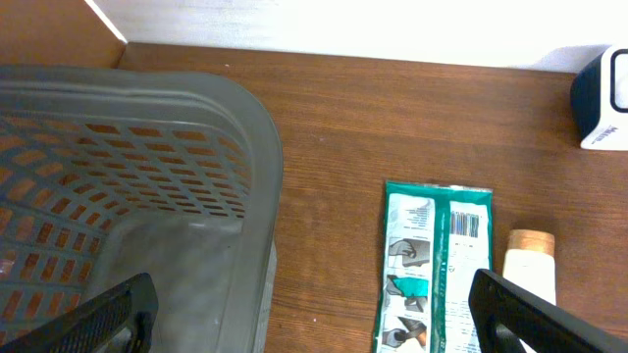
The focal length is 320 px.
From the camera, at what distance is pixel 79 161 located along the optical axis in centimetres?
31.9

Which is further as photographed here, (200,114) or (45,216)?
(45,216)

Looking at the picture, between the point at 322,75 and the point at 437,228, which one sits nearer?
the point at 437,228

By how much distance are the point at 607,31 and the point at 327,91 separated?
0.41 meters

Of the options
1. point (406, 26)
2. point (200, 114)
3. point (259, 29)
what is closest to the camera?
point (200, 114)

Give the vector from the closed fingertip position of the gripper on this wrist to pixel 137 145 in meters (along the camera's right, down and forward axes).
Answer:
(-0.142, -0.059, 0.159)

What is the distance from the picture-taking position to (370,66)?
0.55 meters

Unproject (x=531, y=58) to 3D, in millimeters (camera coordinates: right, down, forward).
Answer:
(348, -192, 508)

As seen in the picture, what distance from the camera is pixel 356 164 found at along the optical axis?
48.1cm

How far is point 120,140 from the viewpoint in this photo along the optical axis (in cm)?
26.0

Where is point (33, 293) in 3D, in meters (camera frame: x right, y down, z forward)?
(-0.294, 0.122, 0.330)

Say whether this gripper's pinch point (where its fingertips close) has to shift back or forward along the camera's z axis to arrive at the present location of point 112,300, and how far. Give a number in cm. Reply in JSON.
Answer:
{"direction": "back", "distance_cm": 2.0}

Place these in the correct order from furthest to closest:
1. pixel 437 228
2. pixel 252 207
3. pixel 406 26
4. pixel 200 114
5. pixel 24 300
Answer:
pixel 406 26, pixel 437 228, pixel 24 300, pixel 200 114, pixel 252 207

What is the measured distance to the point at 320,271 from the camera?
0.42m

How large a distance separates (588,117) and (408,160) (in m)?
0.26

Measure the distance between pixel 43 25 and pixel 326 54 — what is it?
42.8 centimetres

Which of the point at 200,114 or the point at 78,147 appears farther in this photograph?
the point at 78,147

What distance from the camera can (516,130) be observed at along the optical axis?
1.596ft

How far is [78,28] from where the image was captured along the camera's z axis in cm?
51.4

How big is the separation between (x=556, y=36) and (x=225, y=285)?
594 mm

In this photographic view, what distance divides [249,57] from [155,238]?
0.34 metres

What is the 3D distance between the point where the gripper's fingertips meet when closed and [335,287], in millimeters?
340

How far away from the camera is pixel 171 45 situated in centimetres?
59.2

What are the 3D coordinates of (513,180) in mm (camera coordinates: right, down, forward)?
(286, 5, 457)

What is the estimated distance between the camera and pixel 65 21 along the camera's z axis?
491mm

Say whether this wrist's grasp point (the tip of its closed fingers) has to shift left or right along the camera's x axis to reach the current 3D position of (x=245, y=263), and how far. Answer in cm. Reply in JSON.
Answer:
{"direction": "left", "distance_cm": 3.1}

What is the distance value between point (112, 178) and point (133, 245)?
5.55 inches
